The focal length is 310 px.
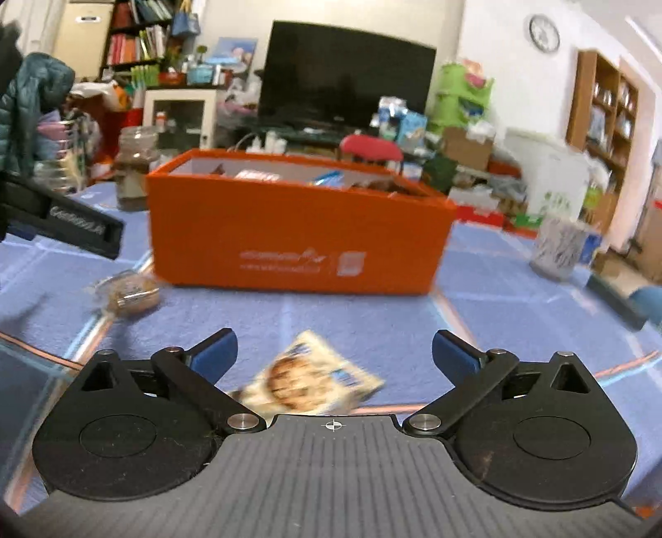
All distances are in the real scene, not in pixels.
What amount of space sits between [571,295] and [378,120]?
150.6 cm

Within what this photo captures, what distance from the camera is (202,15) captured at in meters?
1.57

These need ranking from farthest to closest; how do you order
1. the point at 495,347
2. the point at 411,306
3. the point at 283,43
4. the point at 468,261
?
the point at 283,43, the point at 468,261, the point at 411,306, the point at 495,347

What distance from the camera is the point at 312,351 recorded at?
209mm

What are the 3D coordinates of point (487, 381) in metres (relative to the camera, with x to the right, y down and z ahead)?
(0.039, 0.032, 0.070)

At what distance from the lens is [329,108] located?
1.73 meters

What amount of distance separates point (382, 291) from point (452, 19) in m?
2.48

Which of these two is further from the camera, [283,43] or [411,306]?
[283,43]

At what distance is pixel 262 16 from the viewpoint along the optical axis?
1.68 m

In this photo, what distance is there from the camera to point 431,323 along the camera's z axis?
0.29 metres

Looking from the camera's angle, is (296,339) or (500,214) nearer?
(296,339)

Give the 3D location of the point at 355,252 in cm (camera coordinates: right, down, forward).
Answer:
(1.6, -0.7, 28.6)

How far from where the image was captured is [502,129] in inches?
79.31

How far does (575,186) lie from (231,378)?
2.34 metres

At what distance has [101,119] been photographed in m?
1.18

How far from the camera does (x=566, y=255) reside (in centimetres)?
42.6

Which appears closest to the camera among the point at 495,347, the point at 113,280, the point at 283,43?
the point at 113,280

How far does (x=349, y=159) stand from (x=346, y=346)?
1.54 metres

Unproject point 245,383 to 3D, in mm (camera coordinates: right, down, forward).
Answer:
(-61, 81, 185)

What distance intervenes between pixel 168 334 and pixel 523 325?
0.36 m

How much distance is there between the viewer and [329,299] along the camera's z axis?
11.62 inches

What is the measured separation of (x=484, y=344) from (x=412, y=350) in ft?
0.27
